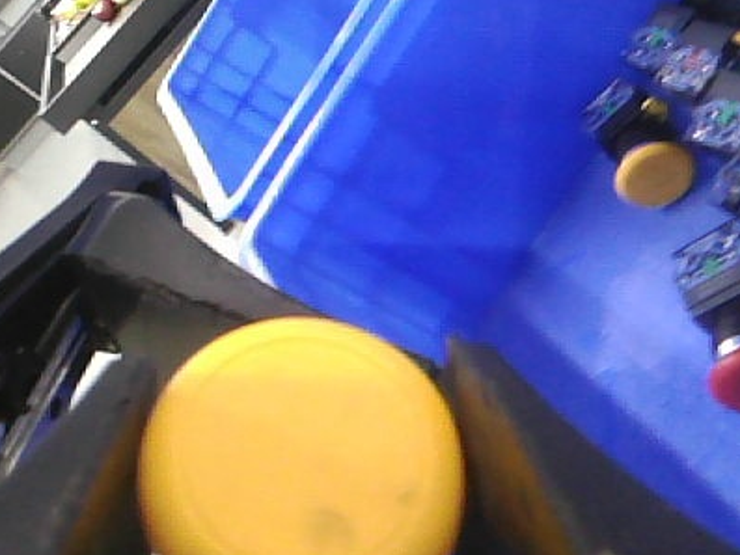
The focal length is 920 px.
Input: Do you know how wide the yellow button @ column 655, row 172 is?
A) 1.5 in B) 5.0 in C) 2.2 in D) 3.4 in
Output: A
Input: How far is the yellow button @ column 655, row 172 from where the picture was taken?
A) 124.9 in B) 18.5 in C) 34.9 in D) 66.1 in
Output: B
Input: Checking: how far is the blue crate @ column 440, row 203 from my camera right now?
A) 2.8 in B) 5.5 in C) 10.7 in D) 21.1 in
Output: D
